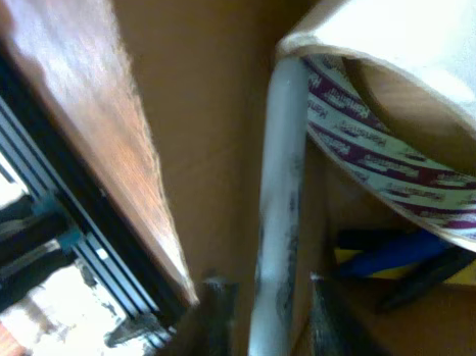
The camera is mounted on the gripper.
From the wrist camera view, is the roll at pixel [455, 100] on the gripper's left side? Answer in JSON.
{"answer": false}

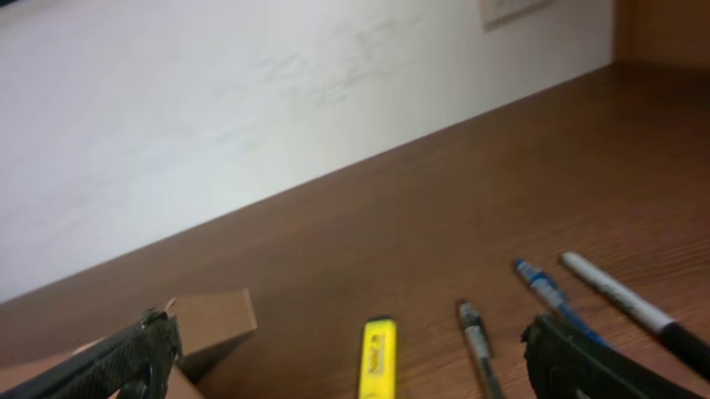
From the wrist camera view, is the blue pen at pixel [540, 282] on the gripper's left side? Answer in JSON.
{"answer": false}

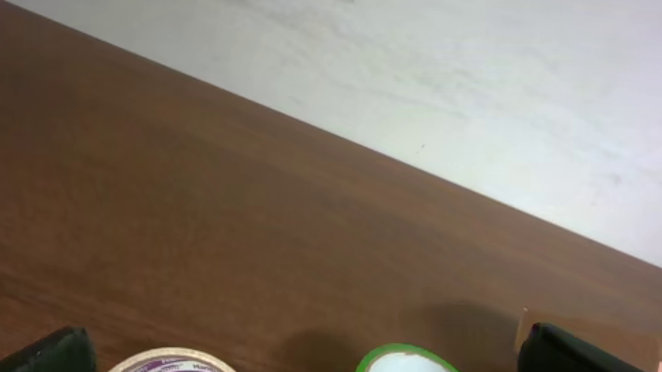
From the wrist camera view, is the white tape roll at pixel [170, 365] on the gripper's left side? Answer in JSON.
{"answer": true}

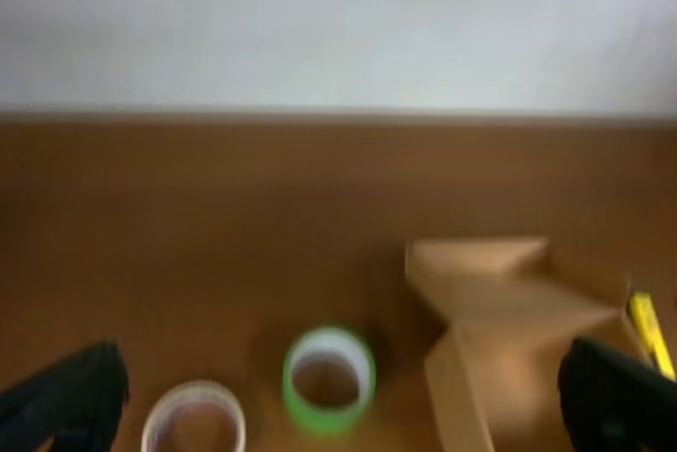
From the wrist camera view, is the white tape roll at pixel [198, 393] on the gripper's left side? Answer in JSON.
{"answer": true}

